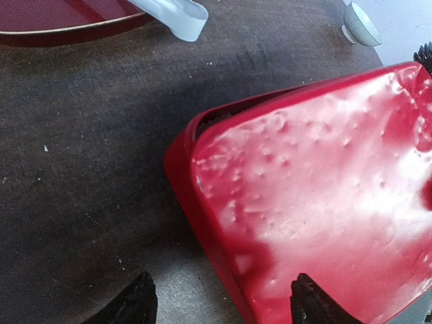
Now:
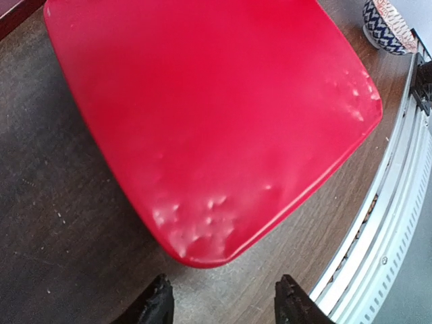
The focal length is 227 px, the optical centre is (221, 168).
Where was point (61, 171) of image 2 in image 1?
[133, 221]
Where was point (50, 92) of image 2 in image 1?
[137, 133]
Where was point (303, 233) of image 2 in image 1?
hidden
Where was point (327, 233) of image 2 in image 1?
hidden
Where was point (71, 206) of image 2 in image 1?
[135, 257]
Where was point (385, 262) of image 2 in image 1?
out of view
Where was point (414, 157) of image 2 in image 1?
hidden
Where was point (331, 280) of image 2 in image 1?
out of view
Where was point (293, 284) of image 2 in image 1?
on the gripper
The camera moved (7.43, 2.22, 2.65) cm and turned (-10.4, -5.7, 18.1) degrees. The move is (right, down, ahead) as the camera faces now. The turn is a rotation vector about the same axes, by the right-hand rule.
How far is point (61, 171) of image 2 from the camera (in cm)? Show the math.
Same point in image 1: (133, 221)
Lens distortion: too large to triangulate
Depth by eye ≈ 13.0 cm
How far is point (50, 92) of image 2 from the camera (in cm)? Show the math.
Same point in image 1: (137, 133)
Lens distortion: too large to triangulate
Depth by eye ≈ 13.3 cm
